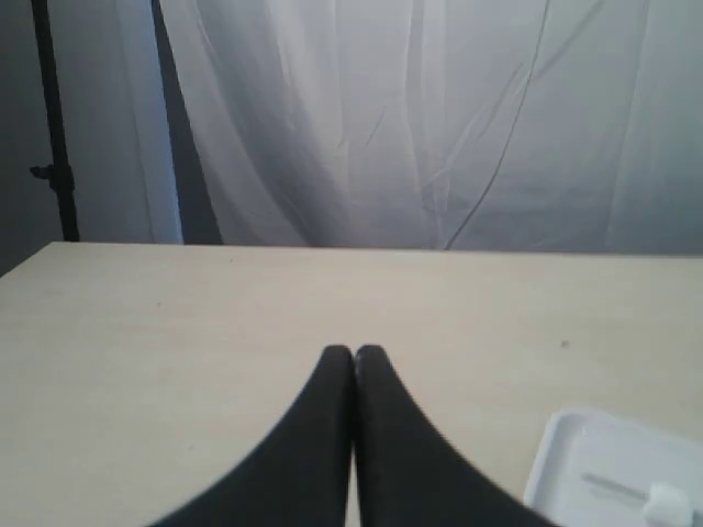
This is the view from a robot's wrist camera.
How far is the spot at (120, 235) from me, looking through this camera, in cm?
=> 111.7
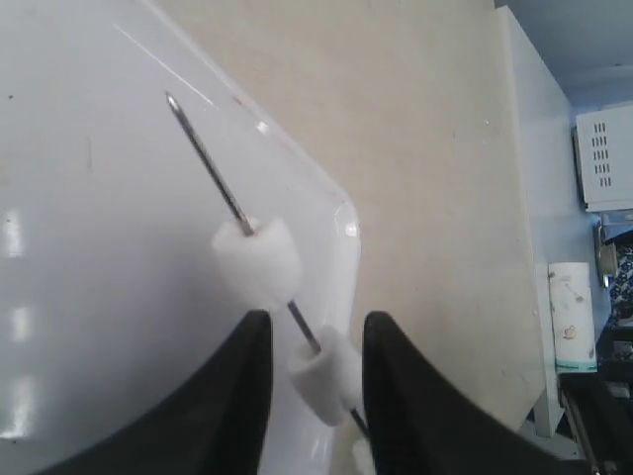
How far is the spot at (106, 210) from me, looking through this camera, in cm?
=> 18.9
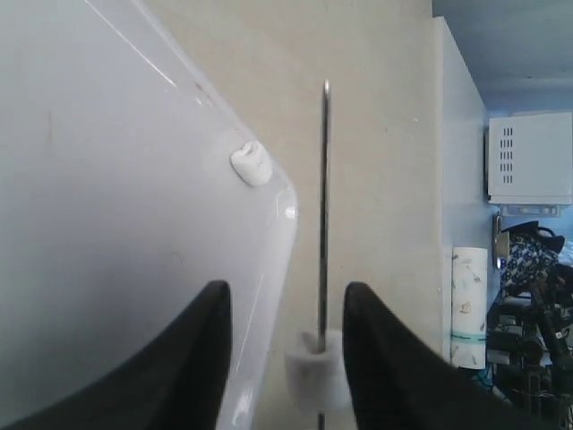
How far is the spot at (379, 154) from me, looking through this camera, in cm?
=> 53.6
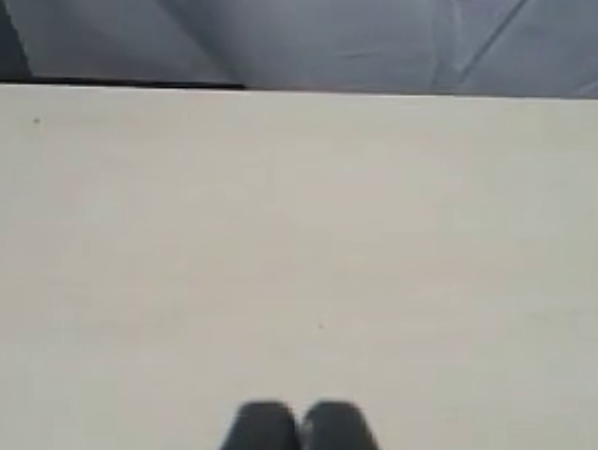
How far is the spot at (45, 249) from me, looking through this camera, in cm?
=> 57.4
